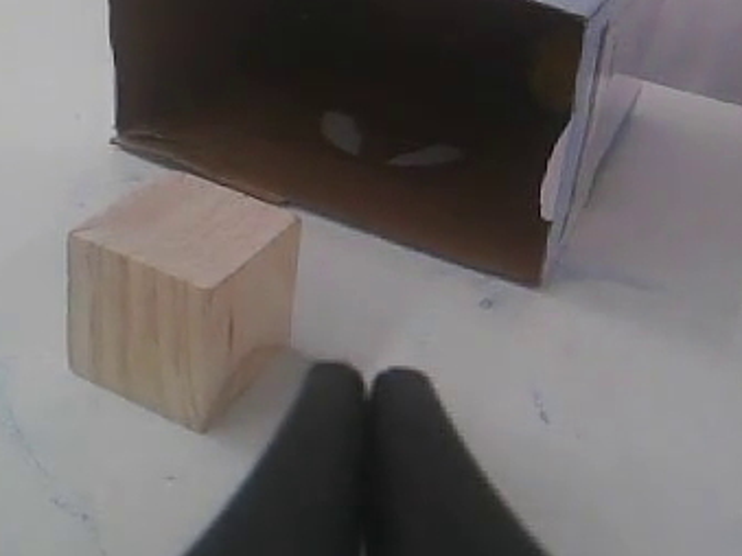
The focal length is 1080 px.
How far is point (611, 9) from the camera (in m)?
0.447
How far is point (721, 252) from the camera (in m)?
0.526
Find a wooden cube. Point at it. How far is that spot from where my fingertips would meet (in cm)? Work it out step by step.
Where the fingertips would meet: at (362, 447), depth: about 12.0 cm
Wooden cube: at (182, 274), depth: about 35.8 cm
Ahead = object depth - fingertip depth = 35.8 - 12.0 = 23.8 cm
Right of the fingertips: about -6.1 cm
Down from the fingertips: about 0.6 cm
Distance = sqrt(ahead^2 + right^2 + down^2) = sqrt(23.8^2 + (-6.1)^2 + 0.6^2) = 24.6 cm
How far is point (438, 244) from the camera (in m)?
0.494
